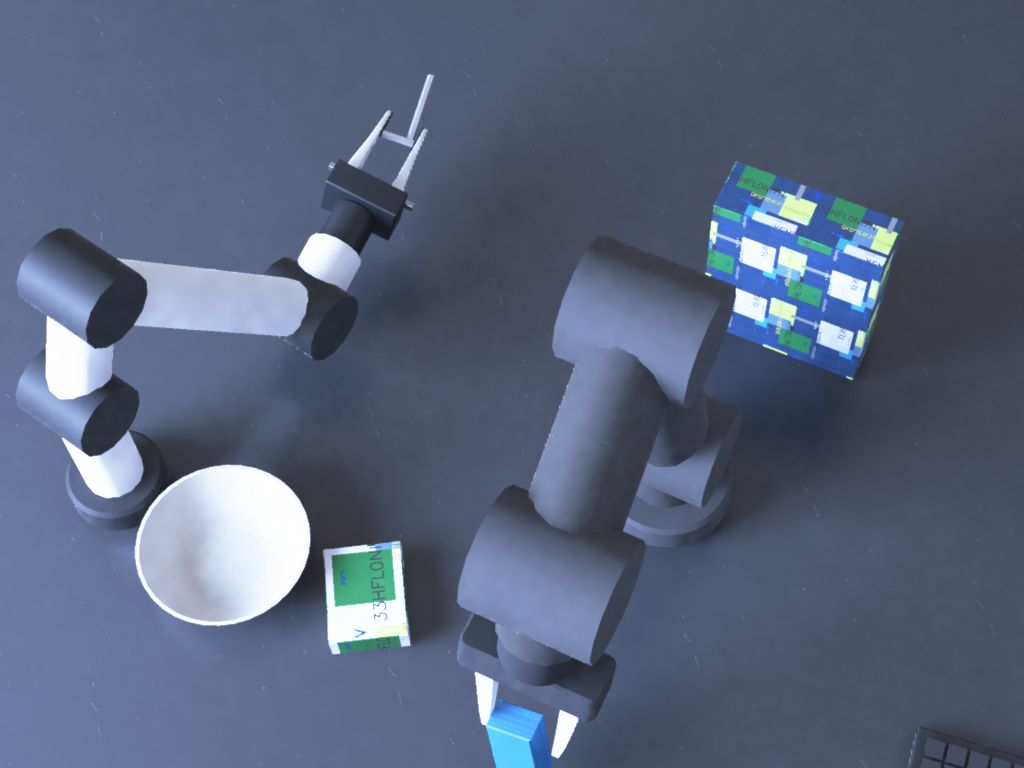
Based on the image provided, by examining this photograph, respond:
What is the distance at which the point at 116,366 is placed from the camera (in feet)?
5.860

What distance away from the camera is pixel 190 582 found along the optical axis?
65.48 inches

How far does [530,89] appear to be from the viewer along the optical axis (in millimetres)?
1941

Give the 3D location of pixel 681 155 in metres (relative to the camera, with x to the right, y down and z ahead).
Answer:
(0.179, -0.242, 1.892)

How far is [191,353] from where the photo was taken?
5.875ft

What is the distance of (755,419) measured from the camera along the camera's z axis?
1.734 metres

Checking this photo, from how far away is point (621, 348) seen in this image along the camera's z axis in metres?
1.257

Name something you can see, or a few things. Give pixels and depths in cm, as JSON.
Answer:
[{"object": "bowl", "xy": [222, 545], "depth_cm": 168.2}, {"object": "hex key", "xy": [417, 116], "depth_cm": 181.8}]

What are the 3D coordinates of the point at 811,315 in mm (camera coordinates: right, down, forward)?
(283, -65, 1690)

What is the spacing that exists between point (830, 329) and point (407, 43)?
60.0 centimetres

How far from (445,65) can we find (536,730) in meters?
0.809

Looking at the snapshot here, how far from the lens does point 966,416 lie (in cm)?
172.9

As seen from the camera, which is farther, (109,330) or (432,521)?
(432,521)

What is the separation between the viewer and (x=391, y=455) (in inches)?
68.01

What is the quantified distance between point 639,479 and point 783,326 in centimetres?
50.3

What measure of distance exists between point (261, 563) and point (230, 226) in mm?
389

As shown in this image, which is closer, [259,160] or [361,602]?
[361,602]

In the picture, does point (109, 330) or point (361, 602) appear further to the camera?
point (361, 602)
